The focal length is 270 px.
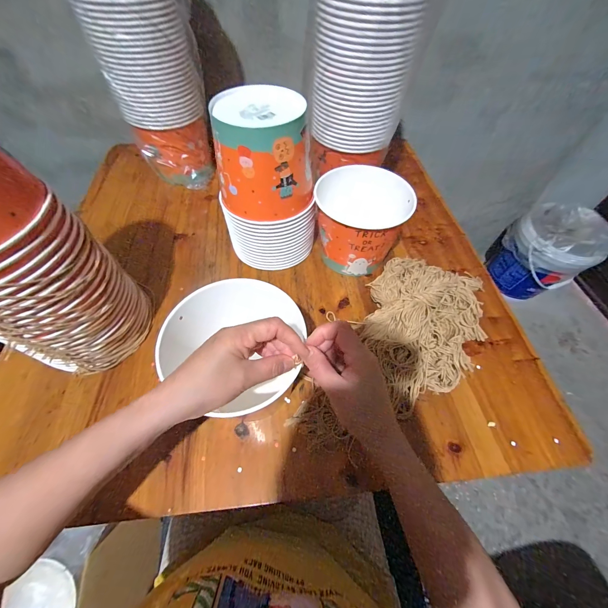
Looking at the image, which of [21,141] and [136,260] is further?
[21,141]

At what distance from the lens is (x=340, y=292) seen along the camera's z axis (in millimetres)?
502

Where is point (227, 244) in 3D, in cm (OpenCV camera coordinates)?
(-16.1, -12.3, 56.4)

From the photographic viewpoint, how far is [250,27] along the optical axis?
622 millimetres

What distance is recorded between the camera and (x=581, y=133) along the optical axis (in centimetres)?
94.3

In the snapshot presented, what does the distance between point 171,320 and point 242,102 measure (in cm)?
32.1

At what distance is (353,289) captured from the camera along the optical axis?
0.507 metres

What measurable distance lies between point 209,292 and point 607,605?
0.997 m

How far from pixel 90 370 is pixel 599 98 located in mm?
1515

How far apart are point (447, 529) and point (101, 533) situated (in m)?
0.604

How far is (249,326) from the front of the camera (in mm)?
250

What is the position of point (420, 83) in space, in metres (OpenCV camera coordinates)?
(0.347, -0.656, 0.803)

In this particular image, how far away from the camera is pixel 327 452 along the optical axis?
35.9 centimetres

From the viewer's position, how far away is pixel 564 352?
1.211 m

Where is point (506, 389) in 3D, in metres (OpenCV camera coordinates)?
(0.306, 0.129, 0.406)

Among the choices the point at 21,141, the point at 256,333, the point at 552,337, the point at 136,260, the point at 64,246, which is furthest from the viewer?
the point at 552,337

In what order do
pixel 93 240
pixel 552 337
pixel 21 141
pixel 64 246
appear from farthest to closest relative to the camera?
1. pixel 552 337
2. pixel 21 141
3. pixel 93 240
4. pixel 64 246

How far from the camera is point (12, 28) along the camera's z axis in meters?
0.595

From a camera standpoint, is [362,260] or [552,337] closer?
[362,260]

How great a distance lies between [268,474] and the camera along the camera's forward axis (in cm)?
34.7

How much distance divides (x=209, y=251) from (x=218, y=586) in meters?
0.489

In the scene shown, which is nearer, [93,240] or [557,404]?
[93,240]

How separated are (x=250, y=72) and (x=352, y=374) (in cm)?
80.2
